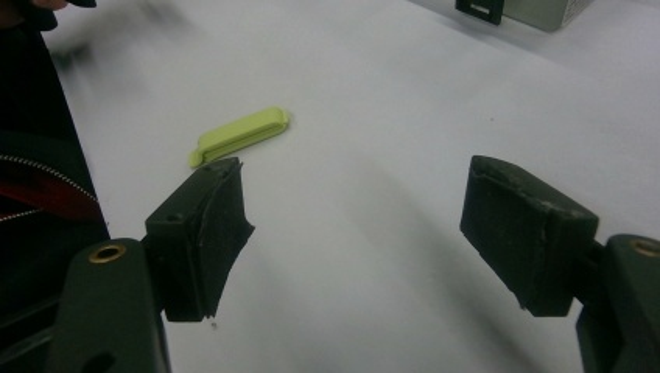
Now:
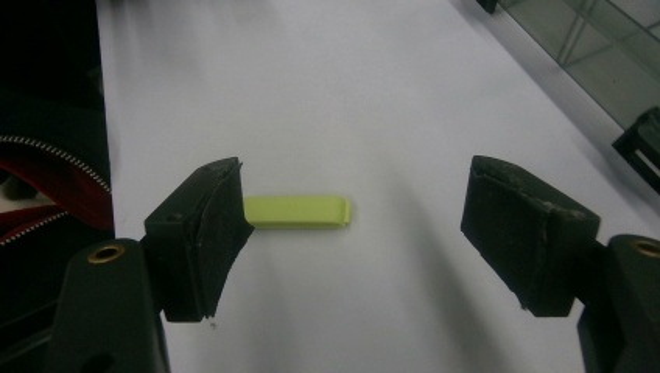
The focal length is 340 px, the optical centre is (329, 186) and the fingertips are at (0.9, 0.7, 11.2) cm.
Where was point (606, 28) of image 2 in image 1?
out of view
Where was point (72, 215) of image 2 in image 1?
[50, 212]
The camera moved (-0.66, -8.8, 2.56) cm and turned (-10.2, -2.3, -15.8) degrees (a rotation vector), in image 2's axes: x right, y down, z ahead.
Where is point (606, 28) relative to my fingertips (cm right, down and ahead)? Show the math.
Same point in image 1: out of view, so can't triangulate
Estimated depth ≈ 12.5 cm
Right of the camera = (x - centre x) · depth / focal length = (606 - 329) · 12.5 / 340 = 10.2 cm
Down from the camera = (y - centre y) · depth / focal length = (28 - 186) · 12.5 / 340 = -5.8 cm
Offset = (right, down, depth) - fingertips = (10.2, -5.8, 12.5) - (0.9, 0.7, 11.2) = (9.3, -6.5, 1.3) cm
Between the fingers? no
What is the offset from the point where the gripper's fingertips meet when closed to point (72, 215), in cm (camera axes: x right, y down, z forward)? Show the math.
Same point in image 1: (50, 212)
Lens distortion: small
Corrected for the turn = (50, 212) rotated by (10.2, 2.3, 15.8) degrees = (78, 78)
Disparity in y = 78 - 215 = -137 px
Pixels from centre = 78 - 186 = -108 px
Depth = (focal length · move down - pixels from centre · move ahead) / disparity = (340 · (-8.8) - (-108) · 2.56) / (-137) = (-2992 - (-276.48)) / (-137) = -2715.52 / (-137) = 19.8 cm
Right of the camera ≈ -15.2 cm
Down from the camera ≈ 1.7 cm
Offset = (right, down, depth) - fingertips = (-15.2, 1.7, 19.8) - (0.9, 0.7, 11.2) = (-16.1, 1.0, 8.6) cm
Between the fingers? no
